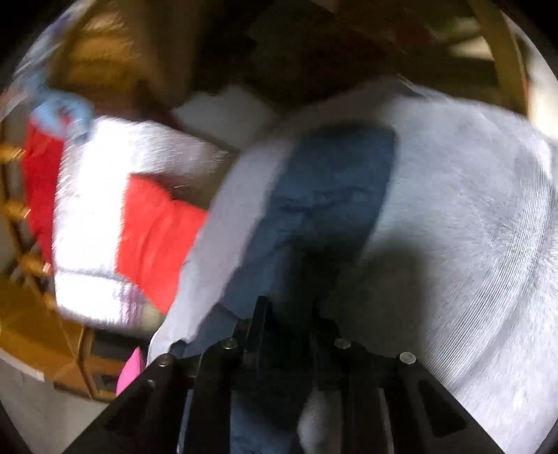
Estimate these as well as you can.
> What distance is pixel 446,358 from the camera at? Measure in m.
0.073 m
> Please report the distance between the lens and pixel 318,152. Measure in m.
0.196 m
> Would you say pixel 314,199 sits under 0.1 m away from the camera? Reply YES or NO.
NO
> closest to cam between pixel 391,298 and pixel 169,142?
pixel 391,298
